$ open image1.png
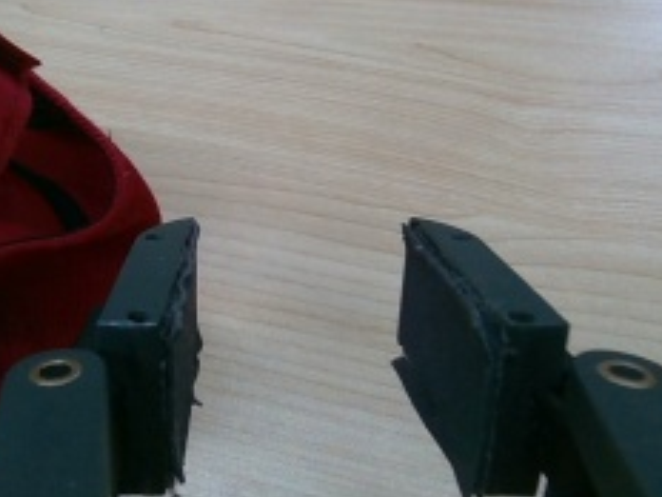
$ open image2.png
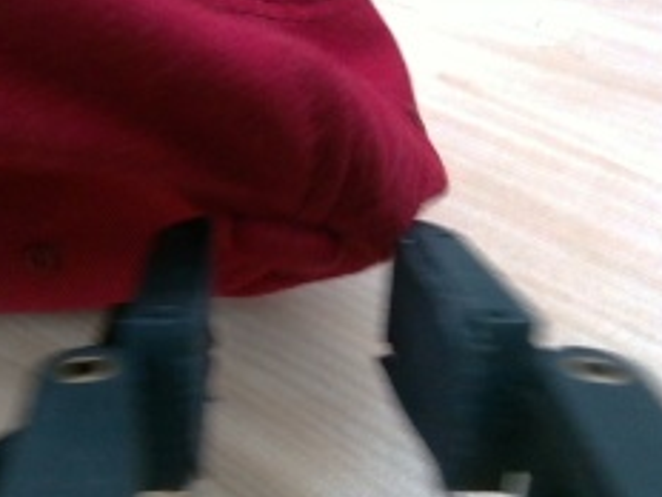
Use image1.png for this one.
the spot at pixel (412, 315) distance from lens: 10.2cm
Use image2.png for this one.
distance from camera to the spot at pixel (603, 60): 31.0cm
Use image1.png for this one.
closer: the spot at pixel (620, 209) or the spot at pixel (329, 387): the spot at pixel (329, 387)
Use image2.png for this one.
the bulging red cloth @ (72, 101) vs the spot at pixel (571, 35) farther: the spot at pixel (571, 35)
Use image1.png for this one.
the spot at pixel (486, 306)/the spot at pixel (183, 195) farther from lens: the spot at pixel (183, 195)
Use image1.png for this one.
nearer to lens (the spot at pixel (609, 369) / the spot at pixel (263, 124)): the spot at pixel (609, 369)
